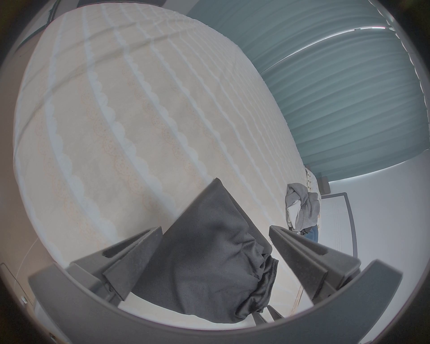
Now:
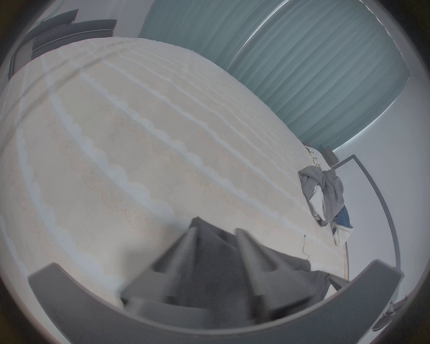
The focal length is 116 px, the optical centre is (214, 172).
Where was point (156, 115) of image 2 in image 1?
[206, 108]
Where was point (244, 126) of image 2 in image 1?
[259, 134]
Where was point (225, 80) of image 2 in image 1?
[256, 86]
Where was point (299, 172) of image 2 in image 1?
[288, 184]
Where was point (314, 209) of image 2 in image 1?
[289, 216]
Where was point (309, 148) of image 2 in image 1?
[308, 171]
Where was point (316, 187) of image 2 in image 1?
[297, 200]
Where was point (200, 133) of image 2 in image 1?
[229, 130]
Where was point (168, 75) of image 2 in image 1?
[216, 72]
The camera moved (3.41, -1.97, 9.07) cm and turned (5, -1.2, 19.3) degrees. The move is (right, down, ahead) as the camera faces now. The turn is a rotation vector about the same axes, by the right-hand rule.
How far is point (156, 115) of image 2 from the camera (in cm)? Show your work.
Match in image 1: (206, 108)
Lens distortion: too large to triangulate
Depth ~ 15.3 cm
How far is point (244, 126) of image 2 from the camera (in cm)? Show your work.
Match in image 1: (259, 134)
Lens distortion: small
With the camera's turn undone = (259, 134) rotated by (-5, 1.2, -19.3) degrees = (247, 132)
Shift in y = 132 - 126 = 6 px, too small to triangulate
Depth ~ 30.8 cm
